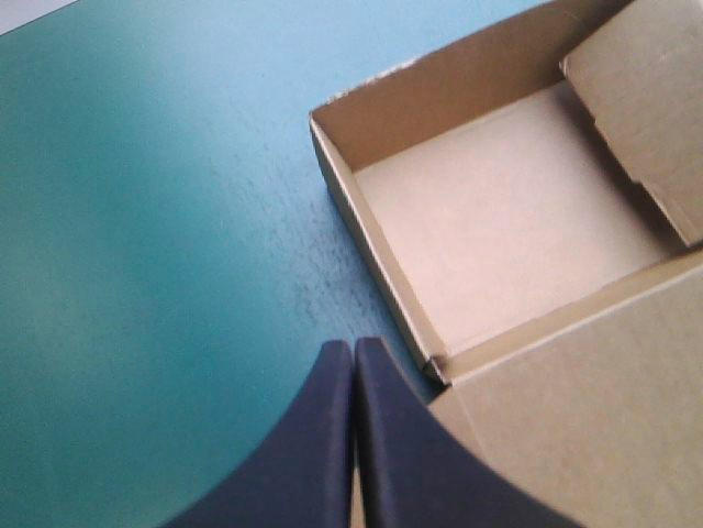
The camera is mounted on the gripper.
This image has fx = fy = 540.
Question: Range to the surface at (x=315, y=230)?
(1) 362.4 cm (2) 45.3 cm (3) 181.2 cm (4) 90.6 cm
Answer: (2) 45.3 cm

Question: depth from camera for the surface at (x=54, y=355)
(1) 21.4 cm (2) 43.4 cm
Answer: (2) 43.4 cm

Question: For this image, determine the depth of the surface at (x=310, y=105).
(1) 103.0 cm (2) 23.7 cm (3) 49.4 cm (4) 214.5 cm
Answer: (3) 49.4 cm

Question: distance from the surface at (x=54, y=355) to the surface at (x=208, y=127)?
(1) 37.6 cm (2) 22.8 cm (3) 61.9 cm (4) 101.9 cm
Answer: (2) 22.8 cm

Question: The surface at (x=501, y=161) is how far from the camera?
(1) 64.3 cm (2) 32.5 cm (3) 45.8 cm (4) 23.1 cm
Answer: (3) 45.8 cm

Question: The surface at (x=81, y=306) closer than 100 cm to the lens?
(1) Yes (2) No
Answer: (1) Yes

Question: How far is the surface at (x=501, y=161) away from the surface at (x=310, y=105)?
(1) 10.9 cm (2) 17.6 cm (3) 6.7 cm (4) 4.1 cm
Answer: (2) 17.6 cm

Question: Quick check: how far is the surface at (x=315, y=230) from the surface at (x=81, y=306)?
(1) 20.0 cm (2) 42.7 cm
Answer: (1) 20.0 cm

